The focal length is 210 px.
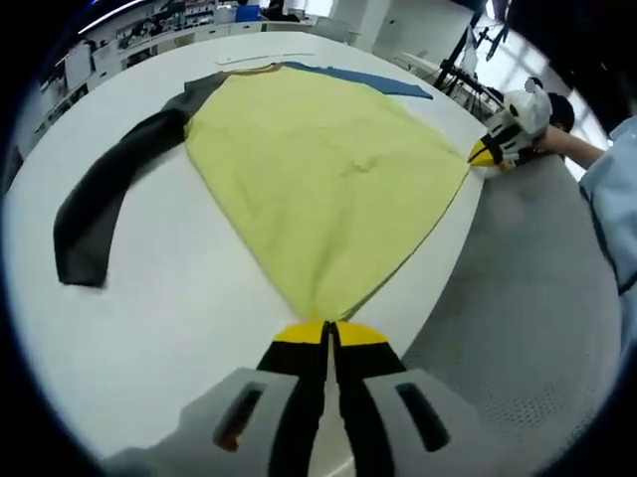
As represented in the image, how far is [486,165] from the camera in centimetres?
26.9

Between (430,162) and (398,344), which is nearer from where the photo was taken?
(398,344)

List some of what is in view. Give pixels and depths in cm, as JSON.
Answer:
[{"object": "counter", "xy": [169, 298], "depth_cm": 11.4}, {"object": "shirt", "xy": [318, 169], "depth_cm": 19.8}]

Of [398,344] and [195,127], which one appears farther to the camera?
[195,127]

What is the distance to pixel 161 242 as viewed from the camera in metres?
0.13

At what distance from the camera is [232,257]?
0.14 meters

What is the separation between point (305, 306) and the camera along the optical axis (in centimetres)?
13.3

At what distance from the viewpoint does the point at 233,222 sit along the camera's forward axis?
0.15 meters

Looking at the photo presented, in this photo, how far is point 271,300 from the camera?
132mm

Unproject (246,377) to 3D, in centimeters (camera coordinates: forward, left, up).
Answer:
(5.8, 2.9, -5.0)

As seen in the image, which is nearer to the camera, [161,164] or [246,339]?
[246,339]

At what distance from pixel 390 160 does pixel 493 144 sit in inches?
8.50

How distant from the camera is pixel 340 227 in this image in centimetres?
16.9

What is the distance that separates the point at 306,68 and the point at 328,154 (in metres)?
0.30

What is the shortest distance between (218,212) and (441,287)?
0.20 meters

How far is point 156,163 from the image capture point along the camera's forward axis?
160 mm

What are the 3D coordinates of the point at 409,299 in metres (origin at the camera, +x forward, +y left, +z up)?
(0.151, -0.064, -0.051)

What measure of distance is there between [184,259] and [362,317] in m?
0.14
